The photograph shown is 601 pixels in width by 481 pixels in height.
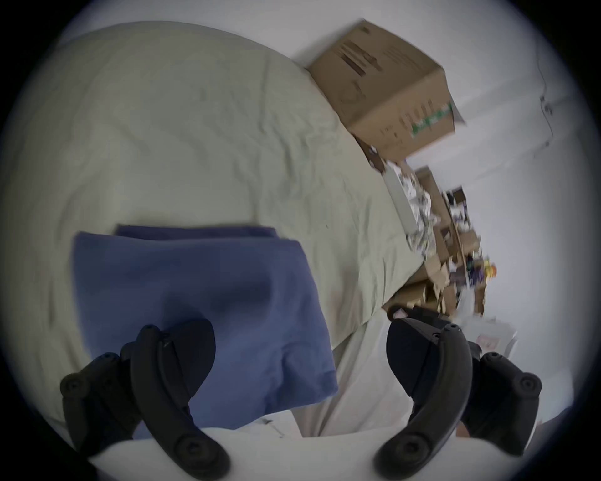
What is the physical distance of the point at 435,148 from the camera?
1.745m

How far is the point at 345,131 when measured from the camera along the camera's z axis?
0.571m

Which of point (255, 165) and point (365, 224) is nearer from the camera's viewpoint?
point (255, 165)

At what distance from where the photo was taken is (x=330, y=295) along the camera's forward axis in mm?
258

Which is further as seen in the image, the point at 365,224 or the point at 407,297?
the point at 407,297

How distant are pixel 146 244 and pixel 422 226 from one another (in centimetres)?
89.2

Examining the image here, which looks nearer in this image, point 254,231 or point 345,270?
point 254,231

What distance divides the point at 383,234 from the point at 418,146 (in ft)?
2.409

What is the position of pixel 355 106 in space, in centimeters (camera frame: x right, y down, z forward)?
(22.2, -55.4, 56.9)

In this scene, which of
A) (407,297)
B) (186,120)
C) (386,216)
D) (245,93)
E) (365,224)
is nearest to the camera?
(186,120)

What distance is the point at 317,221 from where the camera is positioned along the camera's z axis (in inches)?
11.08

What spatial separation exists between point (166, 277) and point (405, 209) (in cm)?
76.5

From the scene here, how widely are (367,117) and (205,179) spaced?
674mm

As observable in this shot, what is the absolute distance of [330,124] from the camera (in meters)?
0.493

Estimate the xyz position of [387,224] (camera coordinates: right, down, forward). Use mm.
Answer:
(273, -54, 517)

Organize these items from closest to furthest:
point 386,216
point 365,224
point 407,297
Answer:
1. point 365,224
2. point 386,216
3. point 407,297

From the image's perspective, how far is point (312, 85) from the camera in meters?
0.581

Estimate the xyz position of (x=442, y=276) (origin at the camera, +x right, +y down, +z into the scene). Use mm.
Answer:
(1123, 278, 1107)

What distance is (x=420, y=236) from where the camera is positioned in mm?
662

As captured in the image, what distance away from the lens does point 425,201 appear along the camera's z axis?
624 millimetres

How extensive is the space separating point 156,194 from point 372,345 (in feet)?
1.275

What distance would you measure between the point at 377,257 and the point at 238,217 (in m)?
0.327

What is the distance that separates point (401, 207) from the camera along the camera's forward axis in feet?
2.128
